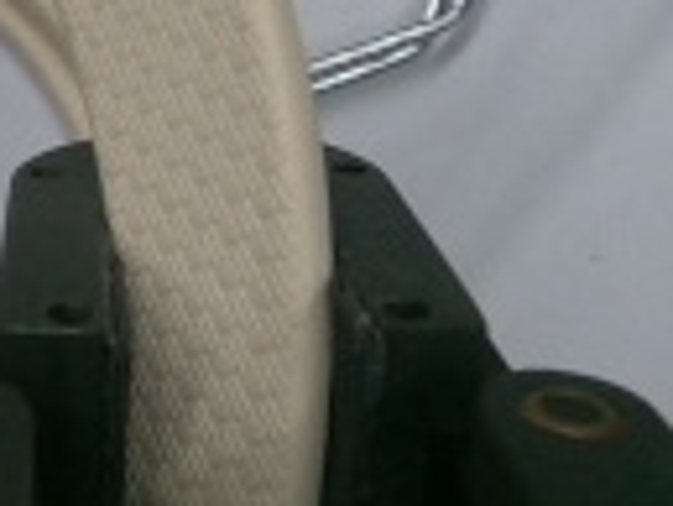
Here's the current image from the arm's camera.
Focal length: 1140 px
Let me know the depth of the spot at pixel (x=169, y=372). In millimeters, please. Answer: about 84 mm
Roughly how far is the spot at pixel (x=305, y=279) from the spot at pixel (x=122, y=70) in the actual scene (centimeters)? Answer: about 2.0 cm
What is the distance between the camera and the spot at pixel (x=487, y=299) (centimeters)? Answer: about 16.1 cm
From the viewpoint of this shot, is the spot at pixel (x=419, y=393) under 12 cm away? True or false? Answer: true
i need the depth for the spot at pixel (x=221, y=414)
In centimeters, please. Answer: about 8.3 cm
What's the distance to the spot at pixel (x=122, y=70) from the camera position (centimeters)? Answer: about 8.2 cm
